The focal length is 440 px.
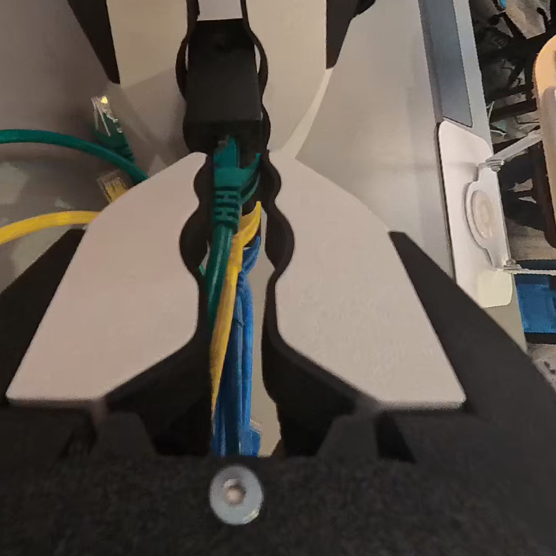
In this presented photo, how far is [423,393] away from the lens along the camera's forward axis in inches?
2.78

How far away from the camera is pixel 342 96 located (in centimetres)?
39.0

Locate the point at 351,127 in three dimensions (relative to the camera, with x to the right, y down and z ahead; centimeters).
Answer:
(6.8, -14.3, 39.8)

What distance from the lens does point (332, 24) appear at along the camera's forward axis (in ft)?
0.44

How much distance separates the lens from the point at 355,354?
2.93 inches

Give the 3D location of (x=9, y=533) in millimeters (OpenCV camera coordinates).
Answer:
(-28, 26, 50)

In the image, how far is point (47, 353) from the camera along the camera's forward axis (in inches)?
2.73

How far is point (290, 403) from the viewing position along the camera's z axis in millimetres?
80

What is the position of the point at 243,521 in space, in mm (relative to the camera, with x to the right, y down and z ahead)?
(-4, 25, 53)

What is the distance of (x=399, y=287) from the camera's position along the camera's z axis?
8.5cm

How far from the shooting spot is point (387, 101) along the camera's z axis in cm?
44.8

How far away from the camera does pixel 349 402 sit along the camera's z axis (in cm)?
7.0
